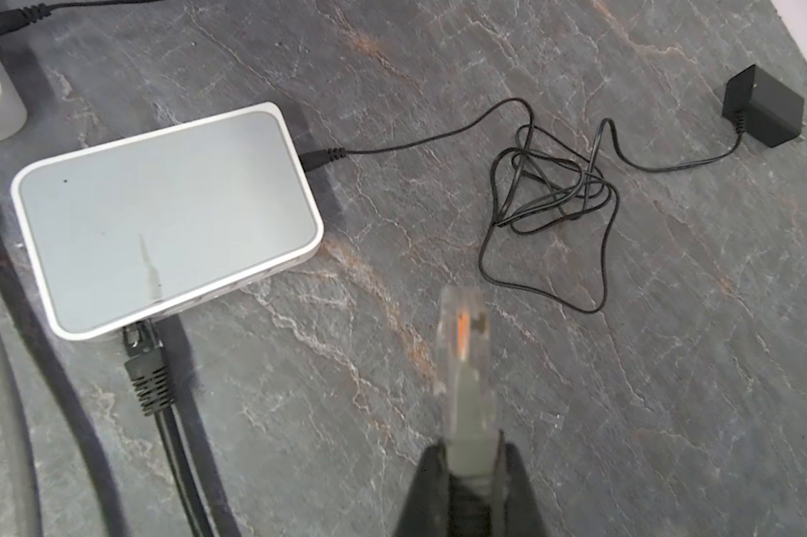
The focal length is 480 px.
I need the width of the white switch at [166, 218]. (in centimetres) Just about 7.2 centimeters.
